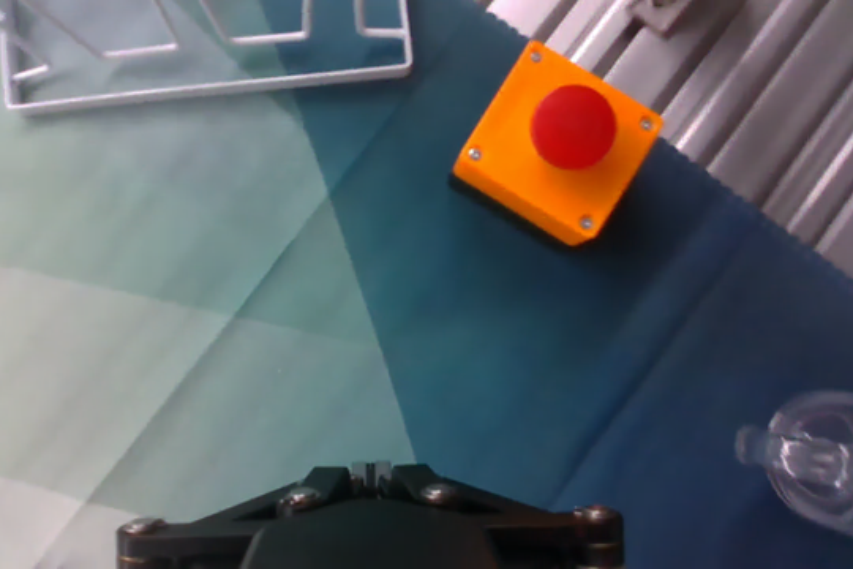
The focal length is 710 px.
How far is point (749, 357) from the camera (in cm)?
41.2
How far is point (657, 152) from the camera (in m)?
0.422
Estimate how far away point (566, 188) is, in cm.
35.5
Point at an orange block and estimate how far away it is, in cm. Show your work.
Location: (553, 155)
Edge pixels: (490, 105), (627, 187)
Span in the image = sqrt((627 - 490)**2 + (187 - 105)**2) = 160 px
True span ~ 7.9 cm
Depth = focal length * true span / span in the image = 710 * 7.9 / 160 = 35.1 cm
